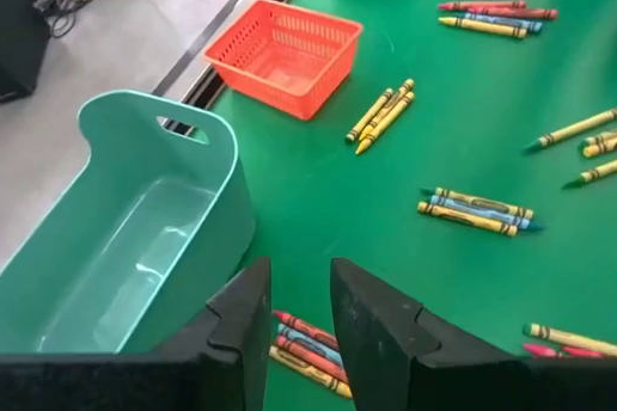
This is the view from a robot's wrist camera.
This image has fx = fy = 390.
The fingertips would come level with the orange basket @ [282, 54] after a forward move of 0.433m.
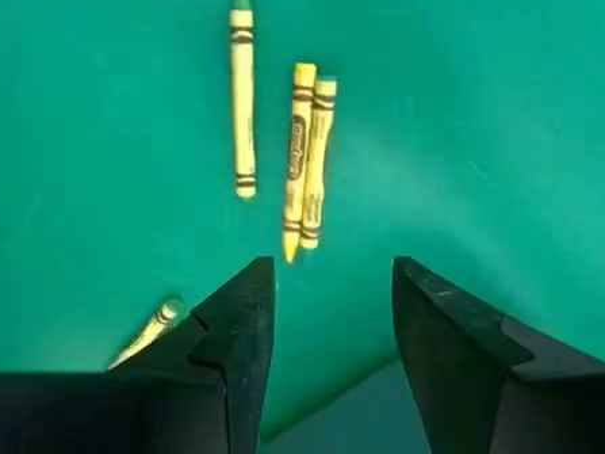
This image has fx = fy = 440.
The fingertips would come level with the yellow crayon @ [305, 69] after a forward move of 0.088m.
